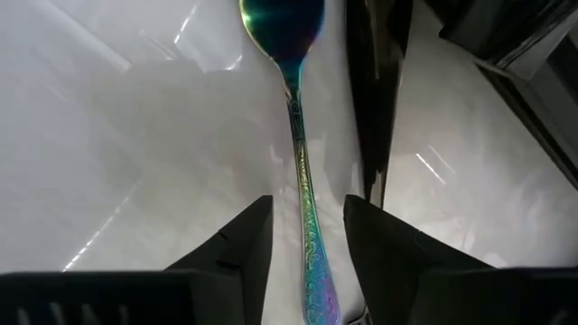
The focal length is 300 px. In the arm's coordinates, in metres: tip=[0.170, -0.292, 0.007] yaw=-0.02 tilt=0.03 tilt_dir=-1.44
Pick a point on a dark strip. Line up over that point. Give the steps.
Dark strip: pixel (369, 90)
Where the gripper would land: (313, 199)
Offset right in the picture ≈ 0.018 m
Offset up in the picture ≈ 0.042 m
Picture right, in the arm's axes = (cos(yaw), sin(yaw)) = (cos(-0.02), sin(-0.02)) = (1.000, -0.020)
Picture up, in the arm's axes = (-sin(yaw), cos(yaw)) = (0.020, 1.000)
Move = offset right · picture right + offset up · picture up = 0.018 · (1.000, -0.020) + 0.042 · (0.020, 1.000) = (0.019, 0.042) m
New position = tip + move = (0.170, -0.292) + (0.019, 0.042) = (0.189, -0.250) m
Distance to move = √(0.019² + 0.042²) = 0.046 m
Lined up already (within 0.02 m)? 0.046 ≥ 0.02, so no
